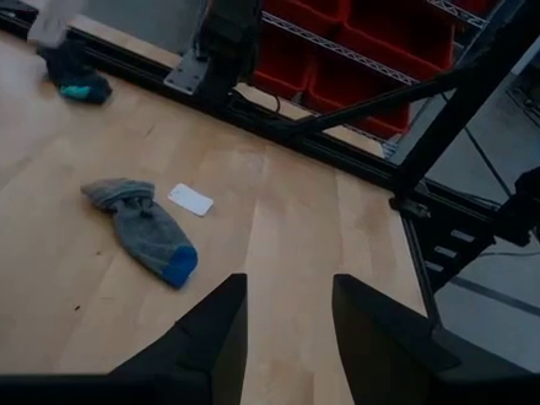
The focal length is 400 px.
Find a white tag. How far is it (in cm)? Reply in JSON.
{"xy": [183, 195], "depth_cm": 48.8}
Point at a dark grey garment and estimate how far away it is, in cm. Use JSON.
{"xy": [152, 238], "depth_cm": 40.2}
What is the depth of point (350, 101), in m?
2.02
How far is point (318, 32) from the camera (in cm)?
181.9
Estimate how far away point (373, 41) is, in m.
1.79
